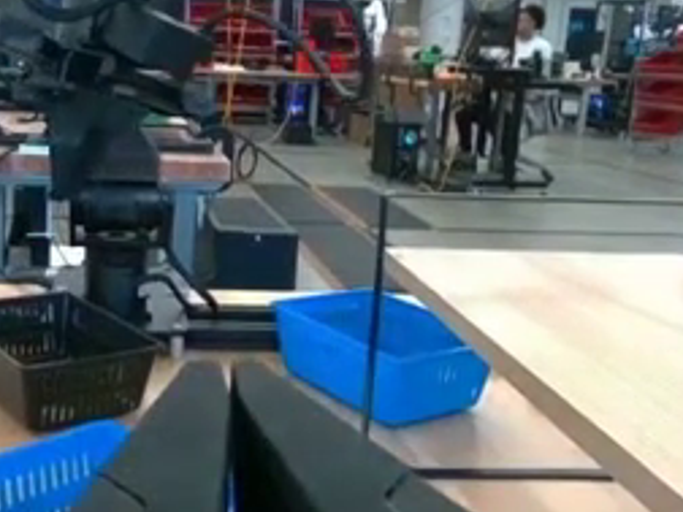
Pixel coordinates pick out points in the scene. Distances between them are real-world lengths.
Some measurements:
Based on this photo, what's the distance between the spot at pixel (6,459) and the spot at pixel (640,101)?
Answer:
about 497.3 cm
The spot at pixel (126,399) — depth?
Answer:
about 62.2 cm
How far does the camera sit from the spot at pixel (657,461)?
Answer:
about 28.2 cm
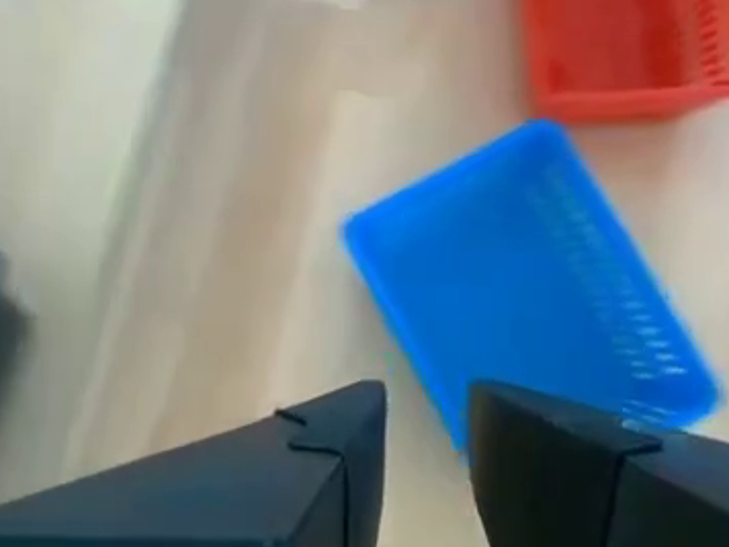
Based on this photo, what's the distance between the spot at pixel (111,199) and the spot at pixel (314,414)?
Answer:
about 33.3 cm
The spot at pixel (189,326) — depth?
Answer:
about 36.2 cm
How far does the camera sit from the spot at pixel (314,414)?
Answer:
about 8.3 cm
